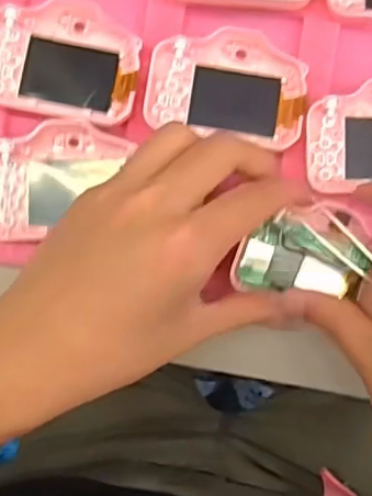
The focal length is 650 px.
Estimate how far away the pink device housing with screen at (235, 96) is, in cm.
35.2
